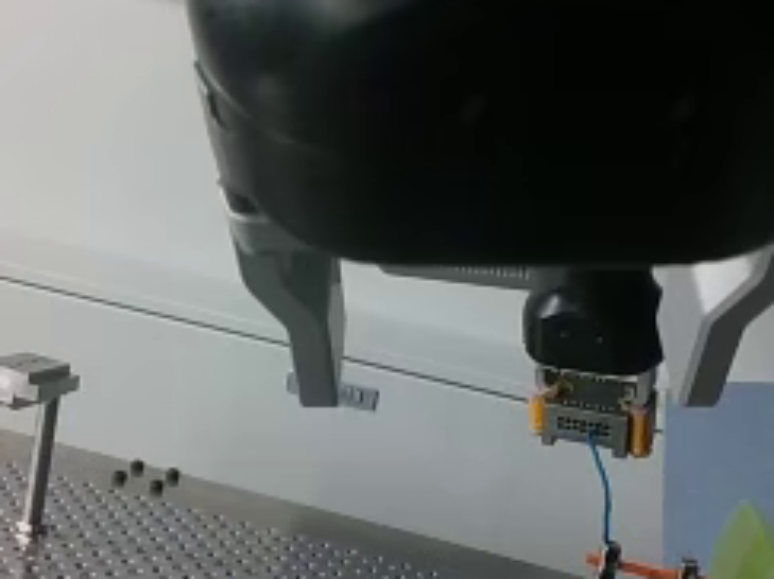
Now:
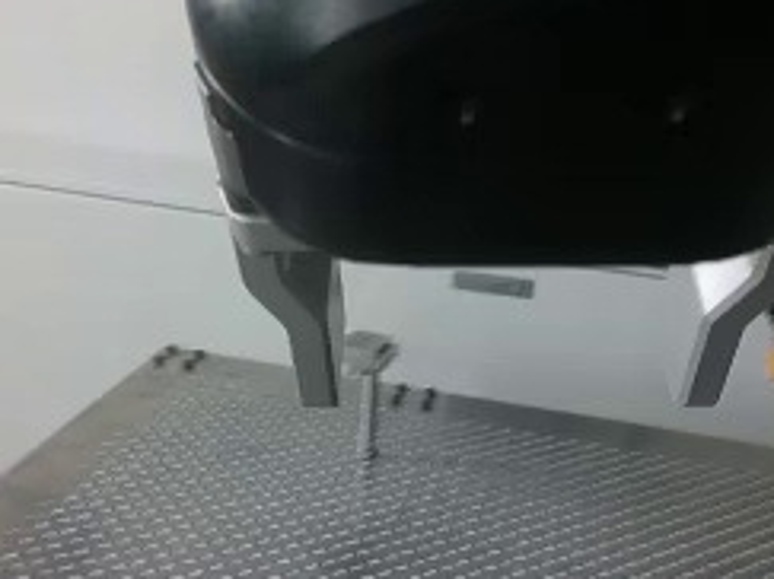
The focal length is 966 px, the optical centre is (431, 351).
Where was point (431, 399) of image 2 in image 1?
[169, 481]
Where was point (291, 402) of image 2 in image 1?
out of view
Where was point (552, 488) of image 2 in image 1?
out of view
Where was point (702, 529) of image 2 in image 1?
out of view
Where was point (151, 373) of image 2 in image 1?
out of view
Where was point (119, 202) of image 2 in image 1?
out of view
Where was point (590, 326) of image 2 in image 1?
[436, 448]
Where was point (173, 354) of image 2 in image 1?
out of view
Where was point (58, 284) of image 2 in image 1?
out of view
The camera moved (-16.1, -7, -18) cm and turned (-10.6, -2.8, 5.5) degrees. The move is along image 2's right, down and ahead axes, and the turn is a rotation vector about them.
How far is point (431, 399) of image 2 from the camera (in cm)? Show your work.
Same point in image 1: (169, 481)
Lens distortion: small
Without the rotation = (169, 481) rotated by (10.6, 2.8, -5.5) degrees = (226, 323)
Disparity in x = 226 - 431 = -205 px
Pixels from centre = 226 - 431 = -205 px
Depth = (focal length * move right - pixels from centre * move ahead) / disparity = (966 * (-16.1) - (-205) * (-18)) / (-205) = (-15552.6 - 3690) / (-205) = -19242.6 / (-205) = 93.9 cm
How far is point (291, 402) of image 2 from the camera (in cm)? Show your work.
Same point in image 1: out of view, so can't triangulate
Estimated depth ~ 90.9 cm
